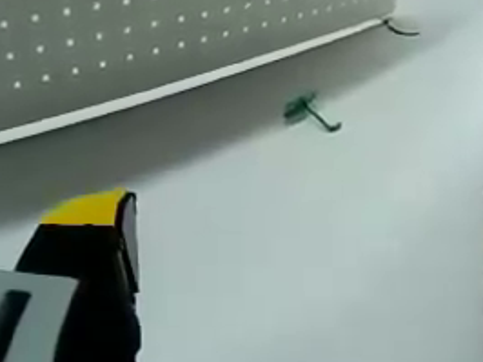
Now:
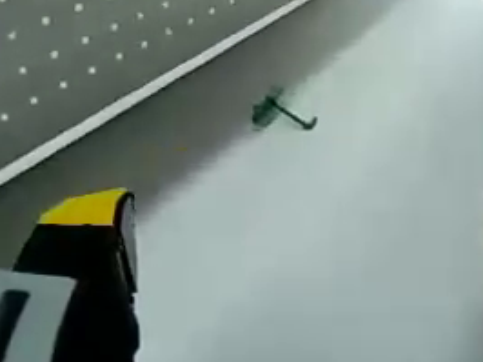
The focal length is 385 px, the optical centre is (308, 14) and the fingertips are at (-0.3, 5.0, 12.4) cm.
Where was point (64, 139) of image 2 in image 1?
[95, 111]
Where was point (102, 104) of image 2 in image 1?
[135, 90]
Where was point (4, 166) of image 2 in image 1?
[37, 120]
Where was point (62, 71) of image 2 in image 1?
[104, 52]
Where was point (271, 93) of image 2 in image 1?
[305, 95]
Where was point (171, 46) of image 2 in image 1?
[207, 51]
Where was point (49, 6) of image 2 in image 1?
out of view
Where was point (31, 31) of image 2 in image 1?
[83, 12]
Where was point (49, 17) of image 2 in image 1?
[100, 3]
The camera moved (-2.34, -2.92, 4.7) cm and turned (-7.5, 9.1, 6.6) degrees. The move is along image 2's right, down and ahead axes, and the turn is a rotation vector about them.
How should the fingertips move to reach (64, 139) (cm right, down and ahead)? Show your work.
In image 1: (95, 111)
Lens distortion: too large to triangulate
Depth by eye: about 23.8 cm
Right of the camera: about -18.5 cm
Down from the camera: about 9.5 cm
From the fingertips = (right, down, depth) - fingertips = (-18.5, 9.5, 23.8) - (-0.3, 5.0, 12.4) = (-18.2, 4.5, 11.4) cm
Is that point where the fingertips would close? no
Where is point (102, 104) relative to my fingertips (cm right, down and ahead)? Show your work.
In image 1: (135, 90)
Lens distortion: too large to triangulate
Depth by eye: about 26.7 cm
Right of the camera: about -16.2 cm
Down from the camera: about 7.1 cm
From the fingertips = (right, down, depth) - fingertips = (-16.2, 7.1, 26.7) - (-0.3, 5.0, 12.4) = (-15.9, 2.1, 14.3) cm
Is that point where the fingertips would close? no
